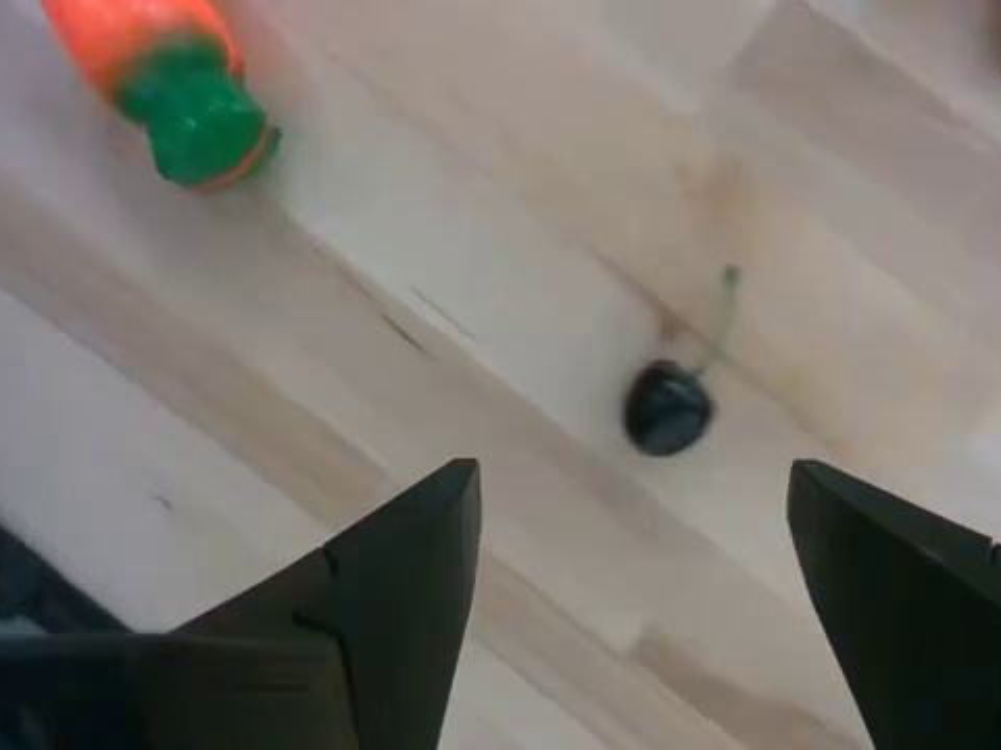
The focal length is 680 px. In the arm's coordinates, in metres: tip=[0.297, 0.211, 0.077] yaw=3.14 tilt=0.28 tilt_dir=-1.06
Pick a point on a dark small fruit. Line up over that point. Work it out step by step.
Dark small fruit: at (668, 403)
Spot straight below the gripper: (665, 412)
Error right in the image ~ 0.001 m
Error up in the image ~ 0.002 m
Image right, in the arm's axes = (cos(yaw), sin(yaw)) = (cos(3.14), sin(3.14)) = (-1.000, 0.002)
Image up, in the arm's axes = (-sin(yaw), cos(yaw)) = (-0.002, -1.000)
Move = error right * image right + error up * image up = 0.001 * (-1.000, 0.002) + 0.002 * (-0.002, -1.000) = (-0.001, -0.002) m
Target = tip + move = (0.297, 0.211) + (-0.001, -0.002) = (0.296, 0.209) m
Distance to move = sqrt((-0.001)**2 + (-0.002)**2) = 0.002 m
Lined up already (within 0.02 m)? 0.002 < 0.02, so yes
